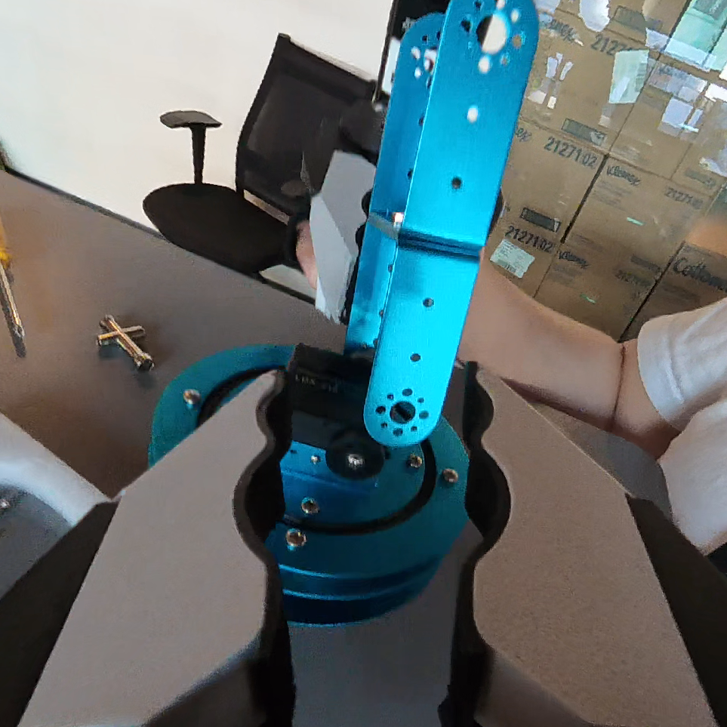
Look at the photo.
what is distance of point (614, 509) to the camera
88 mm

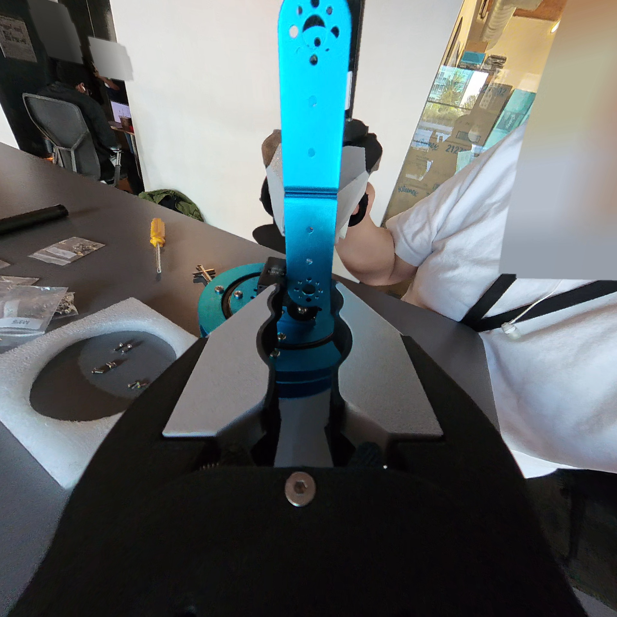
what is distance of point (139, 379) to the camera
203 mm

